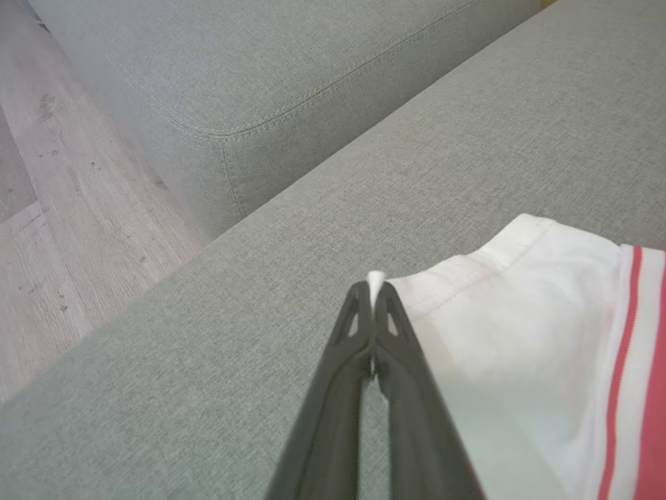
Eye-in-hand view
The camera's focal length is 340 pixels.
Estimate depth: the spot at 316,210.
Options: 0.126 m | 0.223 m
0.223 m
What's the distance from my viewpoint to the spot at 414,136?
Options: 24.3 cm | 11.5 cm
24.3 cm
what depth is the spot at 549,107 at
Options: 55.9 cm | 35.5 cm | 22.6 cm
22.6 cm
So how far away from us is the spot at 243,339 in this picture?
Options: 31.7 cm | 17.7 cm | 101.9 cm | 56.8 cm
17.7 cm
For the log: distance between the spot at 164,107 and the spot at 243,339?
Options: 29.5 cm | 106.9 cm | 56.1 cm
29.5 cm
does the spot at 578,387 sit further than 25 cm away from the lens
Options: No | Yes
No
